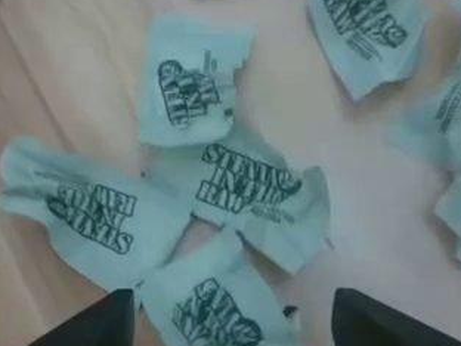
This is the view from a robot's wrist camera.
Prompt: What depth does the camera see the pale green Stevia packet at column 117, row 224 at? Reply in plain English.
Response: The pale green Stevia packet at column 117, row 224 has a depth from the camera of 0.153 meters.

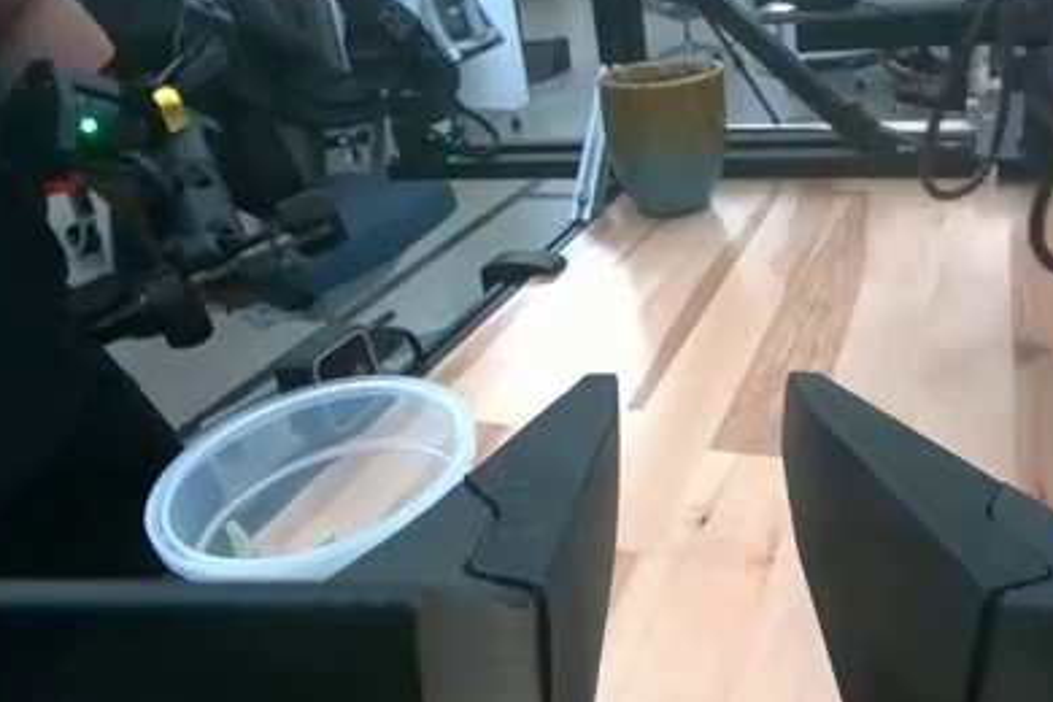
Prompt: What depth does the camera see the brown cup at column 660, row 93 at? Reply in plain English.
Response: The brown cup at column 660, row 93 has a depth from the camera of 0.666 meters.

